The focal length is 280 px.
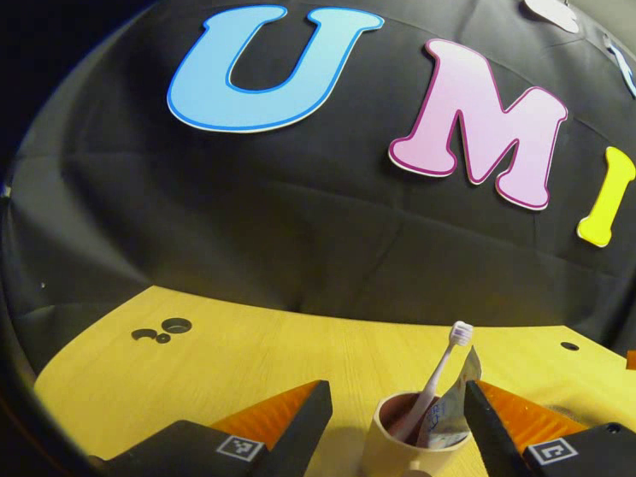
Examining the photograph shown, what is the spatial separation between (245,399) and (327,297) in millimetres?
269

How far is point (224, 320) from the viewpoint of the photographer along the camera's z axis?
16.88 inches

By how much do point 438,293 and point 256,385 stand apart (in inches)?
14.32

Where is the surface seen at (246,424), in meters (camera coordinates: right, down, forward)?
(-0.037, 0.082, 0.086)

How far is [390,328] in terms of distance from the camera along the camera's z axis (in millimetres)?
471

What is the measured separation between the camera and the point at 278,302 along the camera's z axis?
49.3cm

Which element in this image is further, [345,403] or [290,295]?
[290,295]

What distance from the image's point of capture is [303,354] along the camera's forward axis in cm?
36.1

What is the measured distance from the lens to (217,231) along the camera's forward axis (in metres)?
0.445

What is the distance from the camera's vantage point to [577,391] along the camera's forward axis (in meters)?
0.224

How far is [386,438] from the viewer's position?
0.130m

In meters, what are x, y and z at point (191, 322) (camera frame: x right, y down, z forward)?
(-0.216, 0.142, 0.398)

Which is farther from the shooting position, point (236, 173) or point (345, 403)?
point (236, 173)

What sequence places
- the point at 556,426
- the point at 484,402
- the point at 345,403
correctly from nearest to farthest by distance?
the point at 556,426 < the point at 484,402 < the point at 345,403

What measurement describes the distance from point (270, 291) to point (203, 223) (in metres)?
0.180

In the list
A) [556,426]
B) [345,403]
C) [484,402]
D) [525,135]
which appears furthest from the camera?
[525,135]

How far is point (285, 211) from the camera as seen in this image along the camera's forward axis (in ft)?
1.407

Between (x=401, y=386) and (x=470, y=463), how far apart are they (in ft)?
0.514

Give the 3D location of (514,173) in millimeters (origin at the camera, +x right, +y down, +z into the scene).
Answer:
(325, -142, 373)

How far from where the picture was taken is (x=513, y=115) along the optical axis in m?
0.344

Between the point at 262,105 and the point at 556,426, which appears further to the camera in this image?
the point at 262,105

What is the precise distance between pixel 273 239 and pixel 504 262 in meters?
0.432

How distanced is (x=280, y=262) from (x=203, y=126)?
288mm
